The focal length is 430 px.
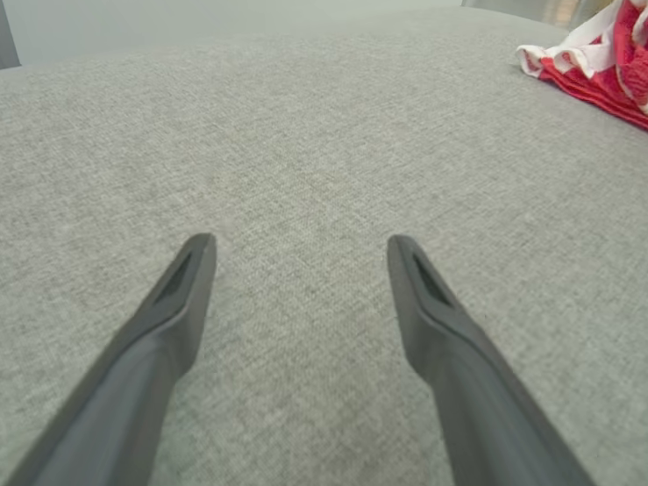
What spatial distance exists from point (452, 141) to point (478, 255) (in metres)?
0.075

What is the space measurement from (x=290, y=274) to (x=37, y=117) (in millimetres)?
128

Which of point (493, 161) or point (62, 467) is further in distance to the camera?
point (493, 161)

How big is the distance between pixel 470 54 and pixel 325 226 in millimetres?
245

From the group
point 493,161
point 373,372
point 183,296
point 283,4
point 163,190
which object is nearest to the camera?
point 183,296

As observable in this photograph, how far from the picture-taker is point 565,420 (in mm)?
104

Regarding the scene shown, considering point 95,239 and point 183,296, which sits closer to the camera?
point 183,296

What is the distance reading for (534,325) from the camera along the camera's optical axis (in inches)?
4.86

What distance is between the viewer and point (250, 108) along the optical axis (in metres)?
0.190

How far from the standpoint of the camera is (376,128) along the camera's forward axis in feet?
0.635

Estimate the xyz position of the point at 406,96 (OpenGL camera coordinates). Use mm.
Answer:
(44, 78, -228)

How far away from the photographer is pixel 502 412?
0.219ft

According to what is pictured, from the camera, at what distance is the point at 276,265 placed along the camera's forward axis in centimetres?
12.1

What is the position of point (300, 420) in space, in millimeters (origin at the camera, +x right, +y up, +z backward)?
(-5, -37, -91)

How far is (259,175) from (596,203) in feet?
0.451

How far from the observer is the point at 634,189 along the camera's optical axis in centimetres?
19.7

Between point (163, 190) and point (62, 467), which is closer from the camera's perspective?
point (62, 467)

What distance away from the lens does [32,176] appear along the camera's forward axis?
132 mm

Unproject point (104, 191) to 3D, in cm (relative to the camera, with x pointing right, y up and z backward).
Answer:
(-7.0, 1.6, -13.1)

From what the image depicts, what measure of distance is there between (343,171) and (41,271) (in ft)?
0.344

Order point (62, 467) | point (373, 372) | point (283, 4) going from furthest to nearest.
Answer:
point (283, 4) > point (373, 372) > point (62, 467)

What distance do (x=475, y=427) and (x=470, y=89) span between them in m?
0.229

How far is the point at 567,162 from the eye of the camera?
20.2cm
